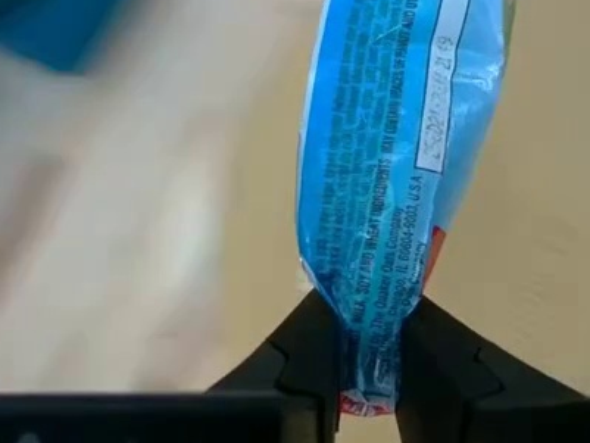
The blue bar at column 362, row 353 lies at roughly 3.5 inches from the camera.
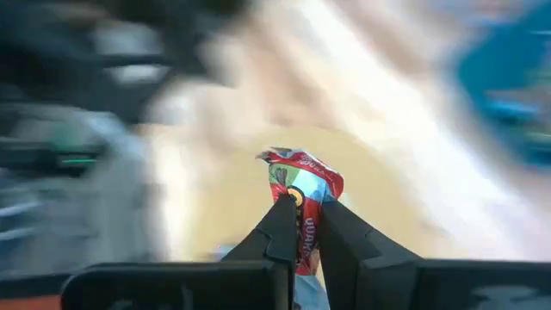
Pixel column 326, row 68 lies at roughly 16.9 inches from the camera.
